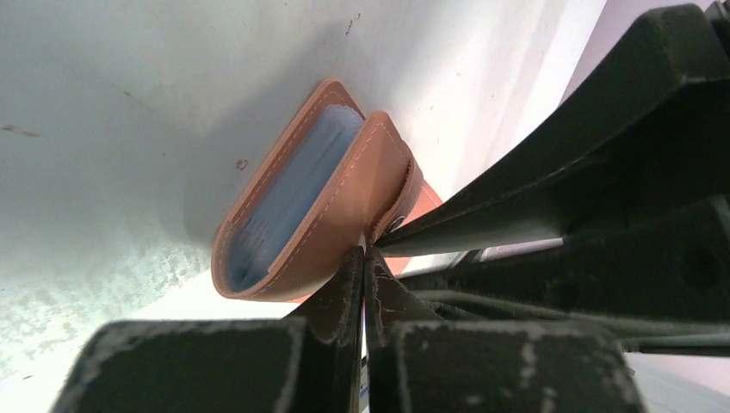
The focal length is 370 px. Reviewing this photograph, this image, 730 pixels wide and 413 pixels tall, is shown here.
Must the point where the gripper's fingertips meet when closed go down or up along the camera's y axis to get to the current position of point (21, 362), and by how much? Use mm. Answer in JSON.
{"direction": "down", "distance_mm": 19}

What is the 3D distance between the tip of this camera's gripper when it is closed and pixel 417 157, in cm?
8.6

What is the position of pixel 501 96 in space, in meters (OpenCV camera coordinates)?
(0.105, -0.086, 0.287)

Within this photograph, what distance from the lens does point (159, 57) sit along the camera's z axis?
79 millimetres

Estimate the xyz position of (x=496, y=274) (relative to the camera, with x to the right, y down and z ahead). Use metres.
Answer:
(0.039, 0.020, 0.110)

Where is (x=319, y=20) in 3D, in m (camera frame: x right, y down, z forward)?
(-0.014, -0.056, 0.109)

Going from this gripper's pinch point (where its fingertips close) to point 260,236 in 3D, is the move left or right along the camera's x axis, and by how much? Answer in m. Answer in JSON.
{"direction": "left", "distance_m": 0.033}

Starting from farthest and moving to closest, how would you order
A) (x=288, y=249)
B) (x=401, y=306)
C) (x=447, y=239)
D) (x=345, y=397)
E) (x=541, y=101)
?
1. (x=541, y=101)
2. (x=447, y=239)
3. (x=288, y=249)
4. (x=401, y=306)
5. (x=345, y=397)

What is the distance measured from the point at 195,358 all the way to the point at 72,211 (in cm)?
7.1

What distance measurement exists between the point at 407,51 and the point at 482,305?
4.14 inches

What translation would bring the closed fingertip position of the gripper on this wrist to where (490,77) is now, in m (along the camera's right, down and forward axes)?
(0.084, -0.105, 0.098)

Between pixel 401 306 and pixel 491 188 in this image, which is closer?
pixel 401 306

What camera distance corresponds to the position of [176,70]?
83 millimetres

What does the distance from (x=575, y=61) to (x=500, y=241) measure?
42.9 centimetres

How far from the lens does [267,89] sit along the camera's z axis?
10.6 cm

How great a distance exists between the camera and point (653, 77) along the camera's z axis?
0.243 ft

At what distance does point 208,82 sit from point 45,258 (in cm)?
5.4

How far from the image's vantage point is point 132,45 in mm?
74

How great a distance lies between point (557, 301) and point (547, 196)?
30mm

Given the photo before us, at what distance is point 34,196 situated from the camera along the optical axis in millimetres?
73

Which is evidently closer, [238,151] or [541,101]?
[238,151]

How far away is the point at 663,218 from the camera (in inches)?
2.81

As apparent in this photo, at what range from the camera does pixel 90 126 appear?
0.07 meters

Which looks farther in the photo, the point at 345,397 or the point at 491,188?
the point at 491,188

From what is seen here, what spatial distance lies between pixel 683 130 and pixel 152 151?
121 mm

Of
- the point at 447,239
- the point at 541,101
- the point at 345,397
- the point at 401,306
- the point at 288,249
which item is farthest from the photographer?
the point at 541,101

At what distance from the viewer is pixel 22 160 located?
6.9 cm
